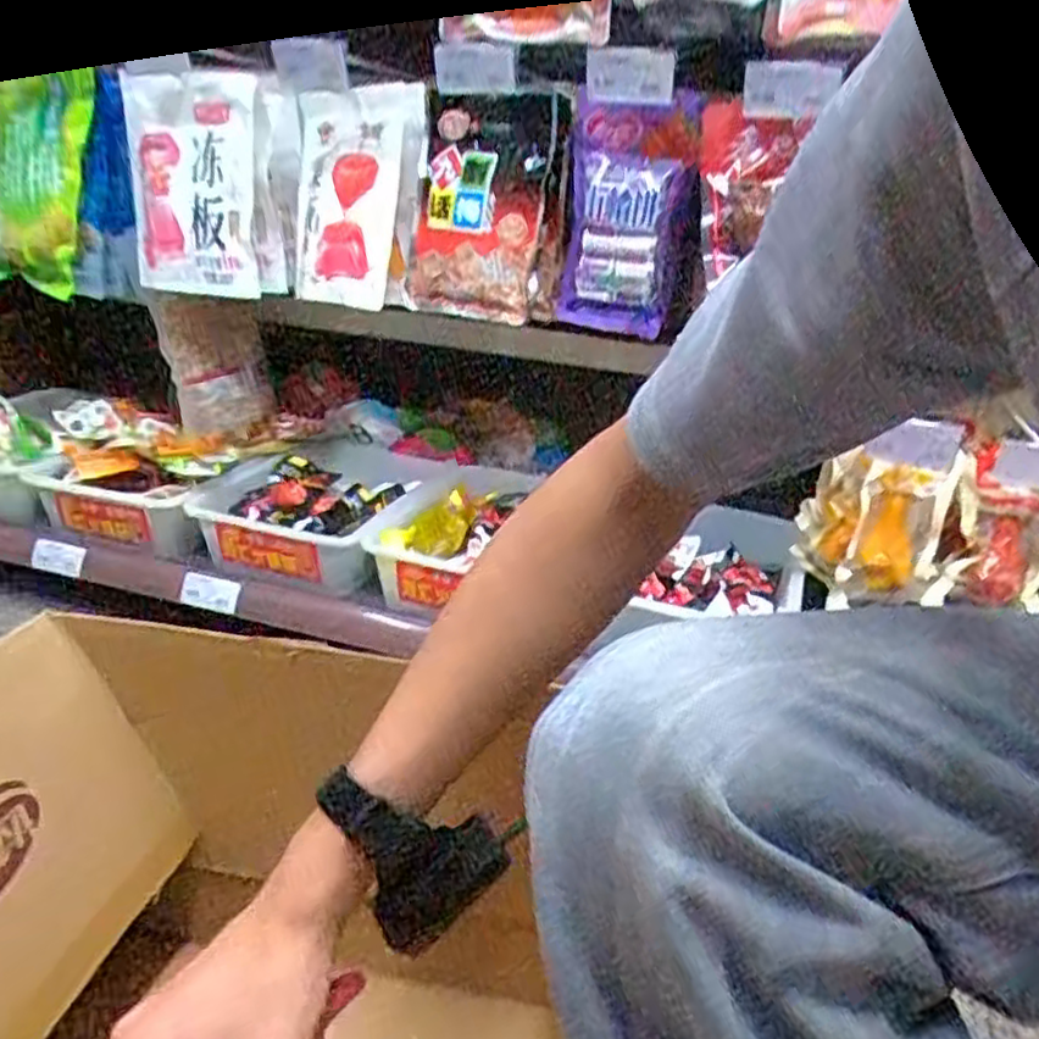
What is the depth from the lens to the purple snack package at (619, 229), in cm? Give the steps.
Edges: (677, 90), (651, 340)
Physical span across the view: about 24.0 cm
Span in the image = sqrt((677 - 651)^2 + (340 - 90)^2) = 251 px
Focal length: about 860 px
Distance from the camera = focal length * physical span / span in the image = 860 * 24.0 / 251 = 82.2 cm
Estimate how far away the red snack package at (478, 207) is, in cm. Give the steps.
Edges: (503, 94), (475, 318)
Physical span across the view: about 22.6 cm
Span in the image = sqrt((503 - 475)^2 + (318 - 94)^2) = 226 px
Distance from the camera = focal length * physical span / span in the image = 860 * 22.6 / 226 = 86.0 cm
